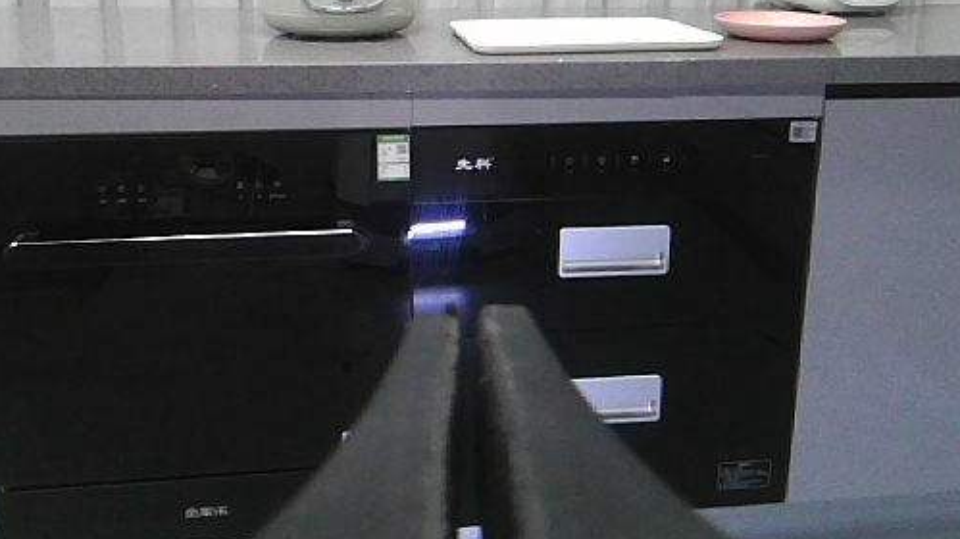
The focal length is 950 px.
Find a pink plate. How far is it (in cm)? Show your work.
Pixel: (755, 22)
Edges: (720, 22), (841, 28)
Apparent size = √((841 - 720)² + (28 - 22)²) = 121 px
Real size ≈ 17.6 cm
Distance = focal length × real size / apparent size = 950 × 17.6 / 121 = 138.2 cm
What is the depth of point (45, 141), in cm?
120.9
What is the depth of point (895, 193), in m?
1.381
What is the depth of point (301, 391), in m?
1.341
